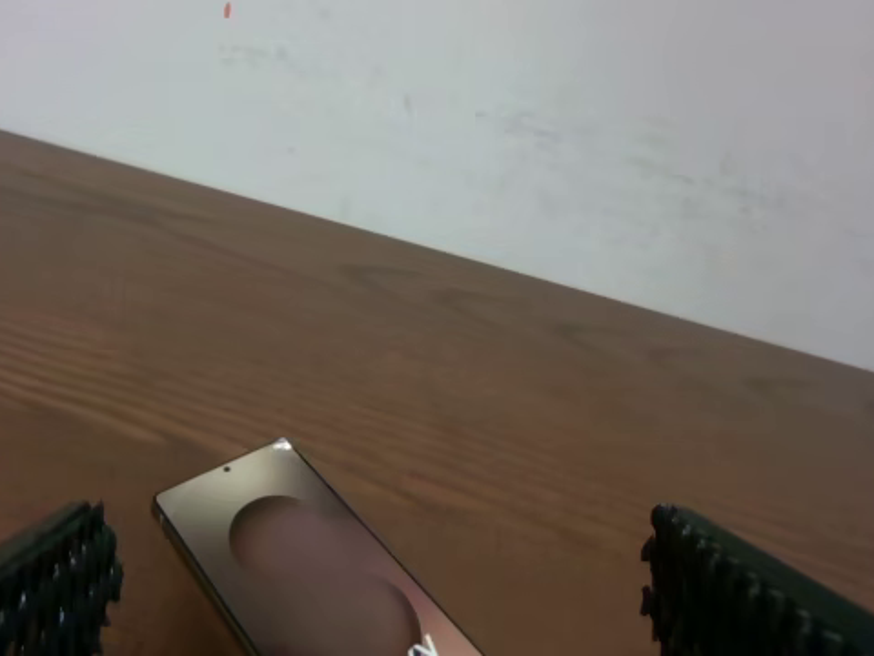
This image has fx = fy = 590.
TCP vertical move in camera frame for the phone:
down
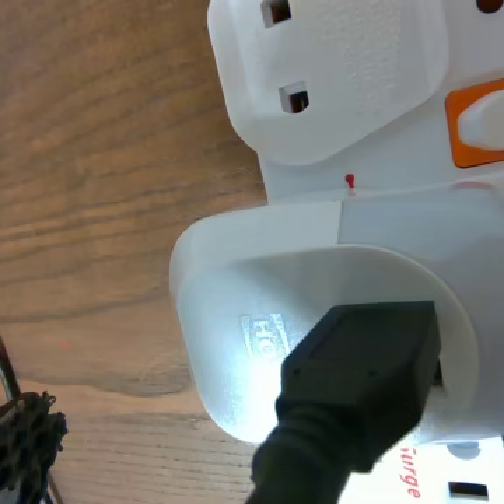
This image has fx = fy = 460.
TCP vertical move in camera frame for the orange switch at pixel column 479, row 104:
up
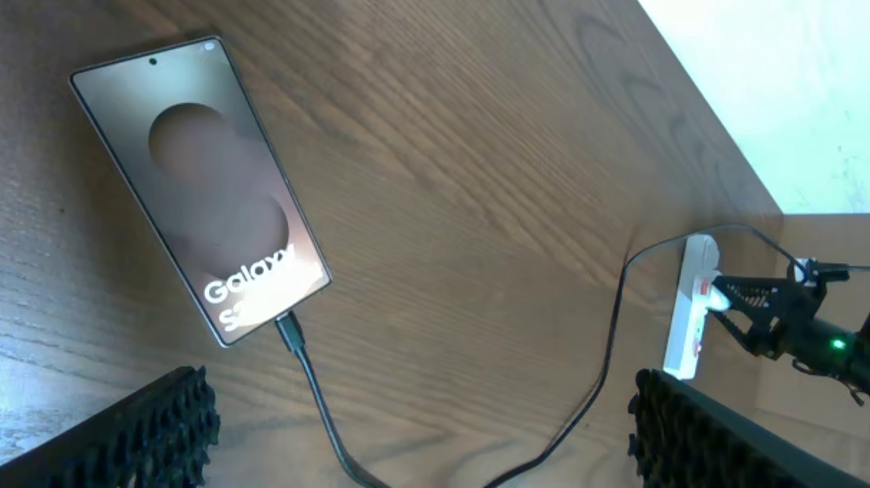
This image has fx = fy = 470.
TCP vertical move in camera frame for the phone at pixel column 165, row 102:
up
